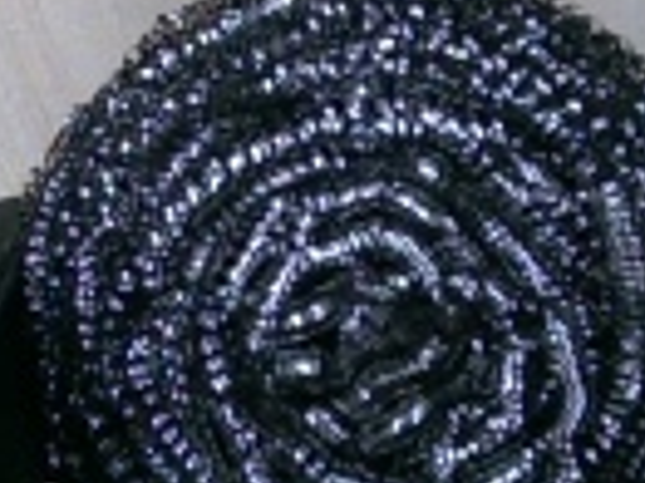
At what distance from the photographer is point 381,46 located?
0.070 metres

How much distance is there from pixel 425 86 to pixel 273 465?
0.087 feet

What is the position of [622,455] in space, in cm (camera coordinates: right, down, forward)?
(2.0, 1.4, 7.2)

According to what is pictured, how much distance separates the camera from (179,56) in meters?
0.073

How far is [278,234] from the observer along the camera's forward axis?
70 millimetres

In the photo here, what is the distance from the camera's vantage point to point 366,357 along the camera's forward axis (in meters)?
0.069

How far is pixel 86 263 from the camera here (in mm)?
73

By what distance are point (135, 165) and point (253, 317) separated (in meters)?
0.013

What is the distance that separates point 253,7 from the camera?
0.239 ft

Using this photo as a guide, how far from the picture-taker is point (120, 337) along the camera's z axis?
72 millimetres

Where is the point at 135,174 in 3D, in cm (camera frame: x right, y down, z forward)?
(-1.3, -0.5, 7.2)

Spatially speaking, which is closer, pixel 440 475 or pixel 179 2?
pixel 440 475

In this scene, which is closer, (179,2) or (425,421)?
(425,421)

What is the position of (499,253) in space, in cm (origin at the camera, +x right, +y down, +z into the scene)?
(1.1, 0.1, 7.0)

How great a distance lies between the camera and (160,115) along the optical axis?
0.072 m

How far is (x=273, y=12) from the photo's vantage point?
0.237ft

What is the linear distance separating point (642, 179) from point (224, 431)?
3.2 cm
